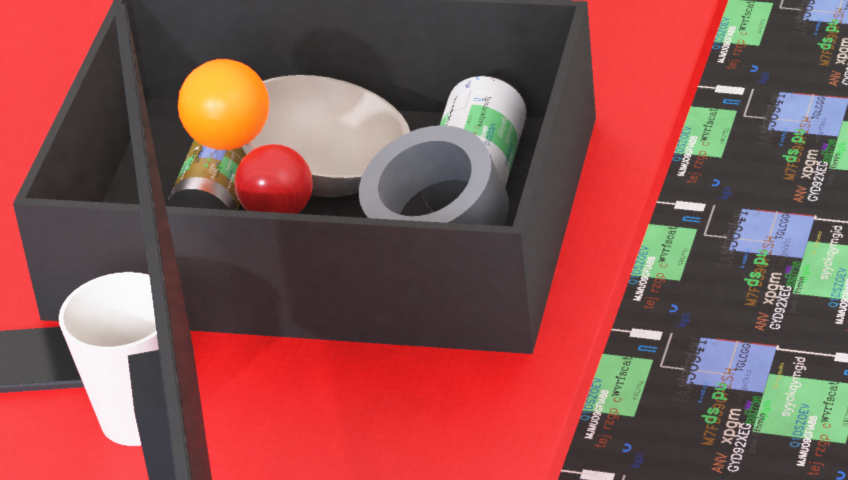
depth from camera for the cup near [105, 342]
Give it in feet. Tell me briefly. Answer: 7.3 feet from the camera.
How far away from the viewer does the bowl near [329, 128] sit in feet? Tell me briefly. Answer: 8.0 feet from the camera.
At what distance from the camera does point [526, 146] appear in feet? Tell me briefly. Answer: Around 8.0 feet.
Depth reading at point [553, 176] in feet? Tell me briefly. Answer: Roughly 7.5 feet from the viewpoint.
Along the viewing direction, how far away is point [504, 239] in feet? Tell me briefly. Answer: Point [504, 239] sits about 7.1 feet away.
